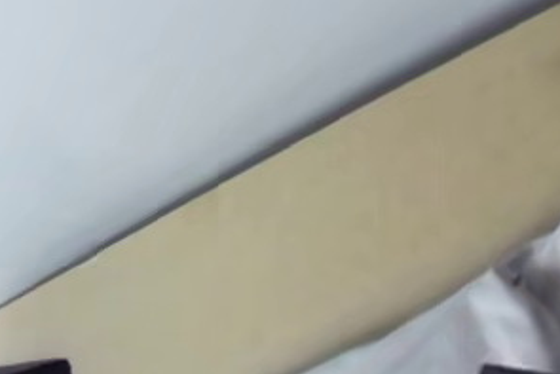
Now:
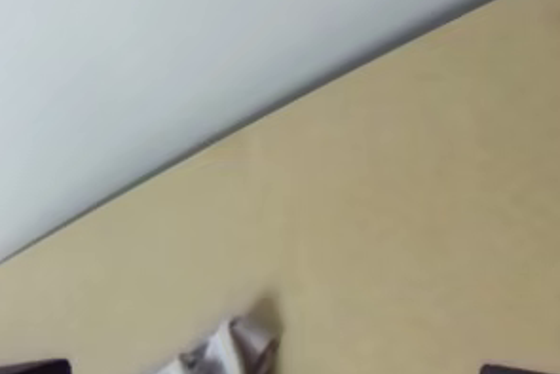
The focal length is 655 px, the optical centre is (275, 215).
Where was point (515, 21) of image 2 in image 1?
[502, 71]
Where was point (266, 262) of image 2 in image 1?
[238, 336]
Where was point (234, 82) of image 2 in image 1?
[204, 137]
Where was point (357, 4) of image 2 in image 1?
[329, 52]
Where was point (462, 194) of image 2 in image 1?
[441, 273]
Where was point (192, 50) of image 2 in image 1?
[154, 107]
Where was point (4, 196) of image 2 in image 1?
out of view
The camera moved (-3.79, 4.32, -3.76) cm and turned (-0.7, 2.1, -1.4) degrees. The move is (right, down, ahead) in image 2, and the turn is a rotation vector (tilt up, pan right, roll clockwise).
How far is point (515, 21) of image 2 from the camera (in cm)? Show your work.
In image 1: (502, 71)
Lens distortion: too large to triangulate
Depth ≈ 40.1 cm
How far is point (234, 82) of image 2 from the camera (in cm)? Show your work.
In image 1: (204, 137)
Lens distortion: small
With the camera's turn undone = (204, 137) rotated by (0.7, -2.1, 1.4) degrees = (182, 126)
Disparity in x = 182 − 234 = -52 px
Pixels from centre = 182 − 275 = -93 px
Depth = (focal length × move right − pixels from centre × move ahead) ÷ disparity = (655 × (-3.79) − (-93) × (-3.76)) ÷ (-52) = (-2482.45 − 349.68) ÷ (-52) = -2832.13 ÷ (-52) = 54.5 cm
